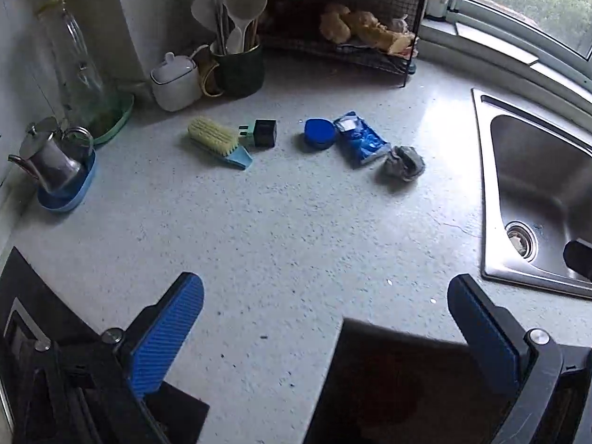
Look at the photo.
If the crumpled grey wad swapped spots with whatever lies at the centre of the frame, would the centre item head left or right? right
Looking through the camera, which side of the crumpled grey wad does the small black cube @ (263, 133) sit on, left or right? left
